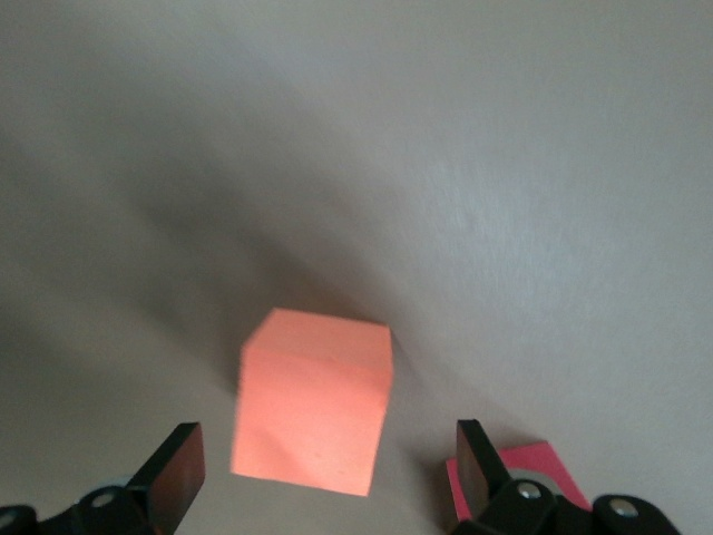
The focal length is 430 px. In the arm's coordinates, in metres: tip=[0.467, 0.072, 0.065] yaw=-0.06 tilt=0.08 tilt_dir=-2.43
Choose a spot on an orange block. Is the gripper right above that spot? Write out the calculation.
Orange block: at (315, 372)
Spot straight below the gripper: (333, 413)
Error right in the image ≈ -0.007 m
Error up in the image ≈ 0.018 m
Image right, in the arm's axes = (cos(yaw), sin(yaw)) = (cos(-0.06), sin(-0.06)) = (0.998, -0.060)
Image up, in the arm's axes = (-sin(yaw), cos(yaw)) = (0.060, 0.998)
Move = error right · image right + error up · image up = -0.007 · (0.998, -0.060) + 0.018 · (0.060, 0.998) = (-0.006, 0.018) m
Target = tip + move = (0.467, 0.072) + (-0.006, 0.018) = (0.461, 0.090) m
Distance to move = √((-0.006)² + 0.018²) = 0.019 m
Lined up (within 0.02 m)? 0.019 < 0.02, so yes
